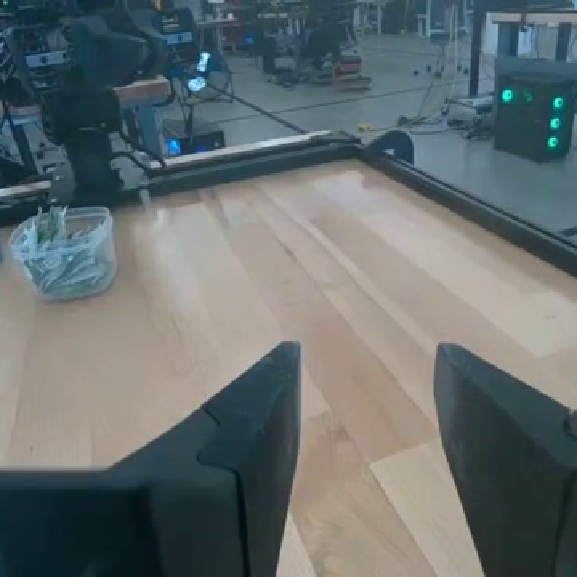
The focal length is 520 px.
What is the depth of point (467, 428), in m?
0.09
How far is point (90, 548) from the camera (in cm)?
3.7
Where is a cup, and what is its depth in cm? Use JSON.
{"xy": [66, 254], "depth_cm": 44.3}
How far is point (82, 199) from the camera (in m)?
0.68
